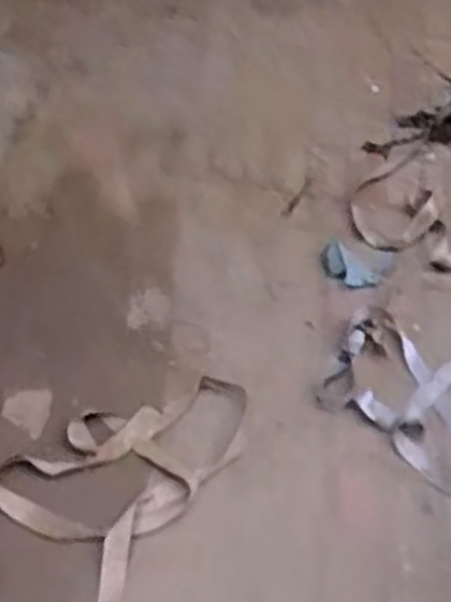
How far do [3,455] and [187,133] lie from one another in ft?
3.76

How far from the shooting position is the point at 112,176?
7.586 ft

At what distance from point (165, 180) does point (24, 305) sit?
0.65m

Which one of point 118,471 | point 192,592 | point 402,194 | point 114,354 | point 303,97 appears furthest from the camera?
point 303,97

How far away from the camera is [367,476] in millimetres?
1806

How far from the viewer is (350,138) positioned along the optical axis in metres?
2.44

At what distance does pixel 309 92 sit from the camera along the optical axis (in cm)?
262.6

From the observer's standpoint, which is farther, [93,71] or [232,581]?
[93,71]

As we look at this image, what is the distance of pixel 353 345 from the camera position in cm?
198.7

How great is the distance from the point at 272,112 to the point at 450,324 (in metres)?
0.90

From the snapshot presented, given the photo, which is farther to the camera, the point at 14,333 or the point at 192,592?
the point at 14,333

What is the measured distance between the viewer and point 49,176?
232.4cm

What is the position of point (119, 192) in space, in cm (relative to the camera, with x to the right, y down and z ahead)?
(-28.0, -28.6, 230.8)

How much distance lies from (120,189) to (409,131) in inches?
32.95

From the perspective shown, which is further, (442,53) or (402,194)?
(442,53)

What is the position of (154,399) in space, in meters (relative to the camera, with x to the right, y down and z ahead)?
(-0.155, 0.214, 1.875)

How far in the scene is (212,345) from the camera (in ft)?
6.56

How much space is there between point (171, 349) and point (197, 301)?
16.8cm

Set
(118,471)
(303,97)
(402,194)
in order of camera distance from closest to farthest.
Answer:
(118,471)
(402,194)
(303,97)

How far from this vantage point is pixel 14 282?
2162mm

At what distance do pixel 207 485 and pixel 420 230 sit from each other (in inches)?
35.88

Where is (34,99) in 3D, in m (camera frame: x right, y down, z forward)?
(-0.517, -0.546, 2.372)

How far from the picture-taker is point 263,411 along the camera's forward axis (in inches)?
73.66
